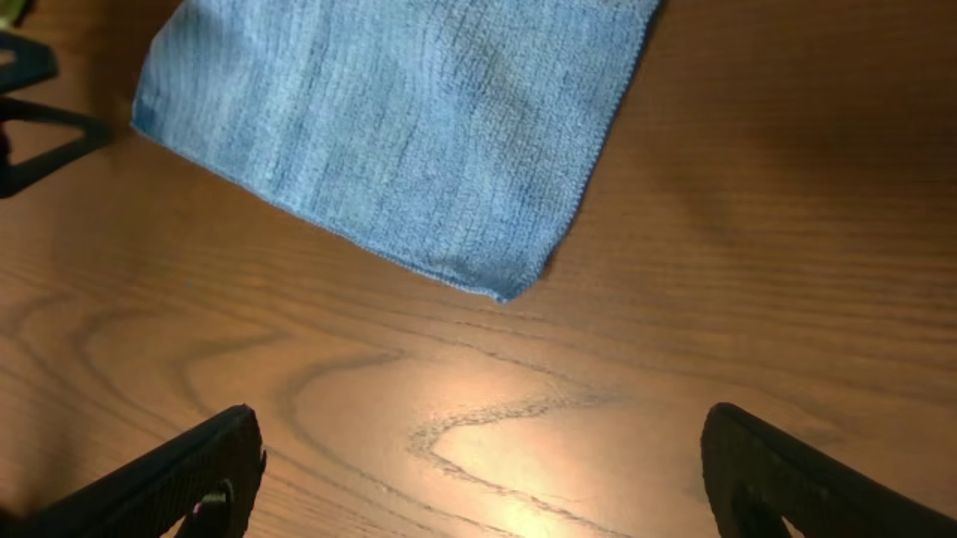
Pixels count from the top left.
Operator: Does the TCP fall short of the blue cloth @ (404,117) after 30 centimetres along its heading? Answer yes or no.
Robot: No
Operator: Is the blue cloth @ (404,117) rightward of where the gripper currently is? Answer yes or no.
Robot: No
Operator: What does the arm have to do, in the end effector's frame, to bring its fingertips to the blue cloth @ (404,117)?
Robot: Left by 3.9 centimetres, then up by 3.6 centimetres, then forward by 20.2 centimetres
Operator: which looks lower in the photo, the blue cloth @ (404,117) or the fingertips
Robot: The fingertips
